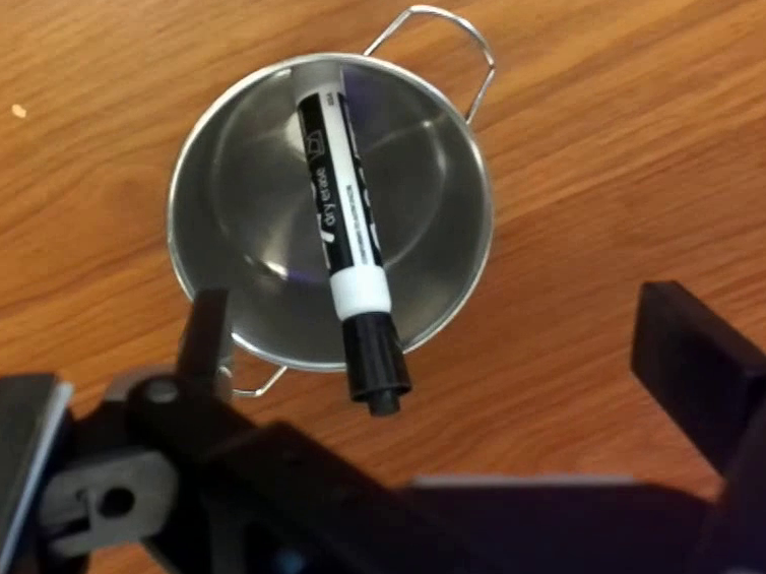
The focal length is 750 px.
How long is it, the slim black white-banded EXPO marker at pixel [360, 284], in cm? About 11.3 cm.
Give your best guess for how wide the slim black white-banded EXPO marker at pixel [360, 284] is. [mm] 17 mm
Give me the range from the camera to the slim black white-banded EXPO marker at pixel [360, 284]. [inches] About 9.2 in.
